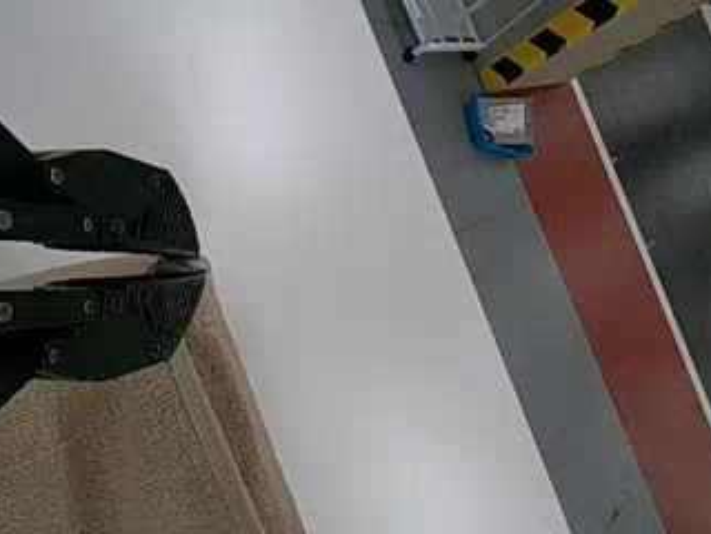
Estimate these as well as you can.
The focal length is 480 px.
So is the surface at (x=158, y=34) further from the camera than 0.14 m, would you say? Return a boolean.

true

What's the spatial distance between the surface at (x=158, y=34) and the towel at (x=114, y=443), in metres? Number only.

0.235

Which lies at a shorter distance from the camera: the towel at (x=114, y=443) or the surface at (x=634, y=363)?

towel at (x=114, y=443)

